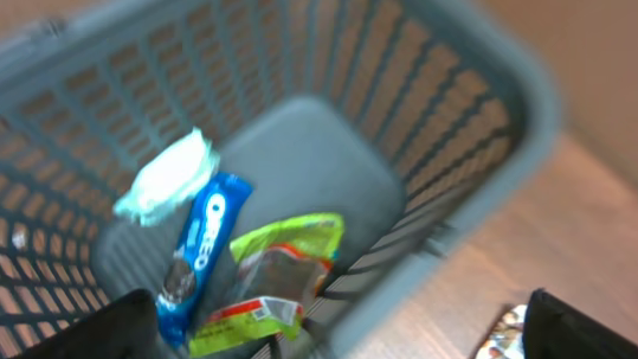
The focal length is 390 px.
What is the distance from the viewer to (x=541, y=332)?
0.08m

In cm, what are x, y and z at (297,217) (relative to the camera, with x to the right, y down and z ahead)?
(-2.6, 4.8, 48.7)

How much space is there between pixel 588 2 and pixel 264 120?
0.46m

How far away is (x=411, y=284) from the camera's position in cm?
23.0

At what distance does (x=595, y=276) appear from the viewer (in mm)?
517

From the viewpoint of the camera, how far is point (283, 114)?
53.2 cm

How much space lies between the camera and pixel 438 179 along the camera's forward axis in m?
0.41

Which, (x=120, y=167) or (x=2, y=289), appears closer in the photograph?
(x=2, y=289)

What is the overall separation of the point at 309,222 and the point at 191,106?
18.2 centimetres

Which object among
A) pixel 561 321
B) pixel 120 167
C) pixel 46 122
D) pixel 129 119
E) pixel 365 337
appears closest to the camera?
pixel 561 321

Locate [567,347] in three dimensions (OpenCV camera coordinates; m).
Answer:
(0.049, 0.033, 0.073)

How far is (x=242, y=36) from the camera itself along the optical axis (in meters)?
0.38

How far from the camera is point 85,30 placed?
0.893 ft

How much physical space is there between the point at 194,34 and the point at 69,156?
0.15 meters

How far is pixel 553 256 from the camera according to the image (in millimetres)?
523

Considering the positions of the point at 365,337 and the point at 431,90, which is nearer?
the point at 365,337

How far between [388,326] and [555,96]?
12.92 inches

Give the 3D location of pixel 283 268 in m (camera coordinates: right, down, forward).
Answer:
(-0.035, 0.089, 0.390)

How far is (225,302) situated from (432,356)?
0.26m

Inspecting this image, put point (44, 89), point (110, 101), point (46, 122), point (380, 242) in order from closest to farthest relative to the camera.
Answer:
1. point (44, 89)
2. point (46, 122)
3. point (110, 101)
4. point (380, 242)

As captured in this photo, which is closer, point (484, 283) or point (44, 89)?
point (44, 89)

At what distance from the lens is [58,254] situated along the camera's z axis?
384mm

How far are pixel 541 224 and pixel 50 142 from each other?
0.59 m
